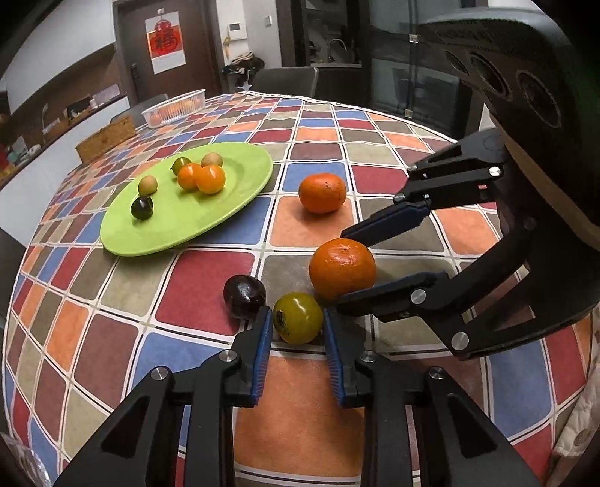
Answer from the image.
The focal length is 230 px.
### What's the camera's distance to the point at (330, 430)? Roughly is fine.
Relative to the camera, the point at (330, 430) sits at a depth of 91 mm.

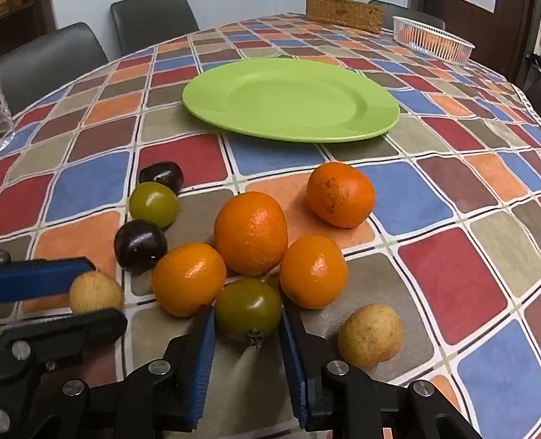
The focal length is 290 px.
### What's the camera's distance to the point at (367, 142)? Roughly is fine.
Relative to the camera, the point at (367, 142) sits at a depth of 244 mm.

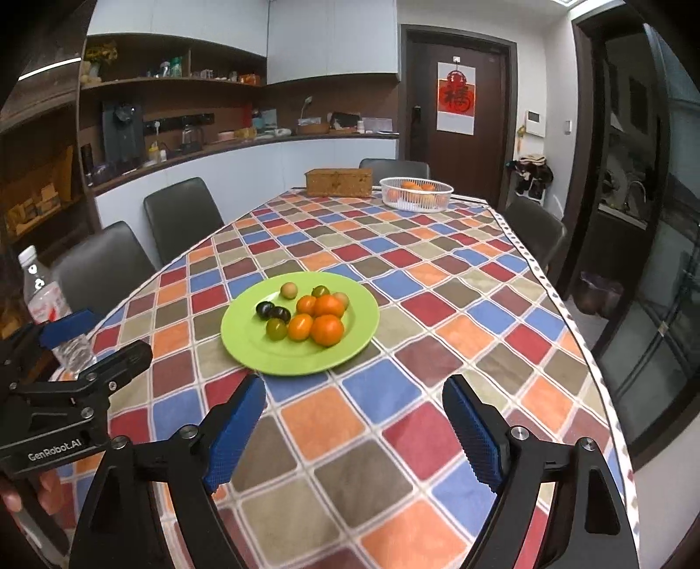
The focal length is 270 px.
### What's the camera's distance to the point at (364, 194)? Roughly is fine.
Relative to the camera, the point at (364, 194) sits at a depth of 957 mm.

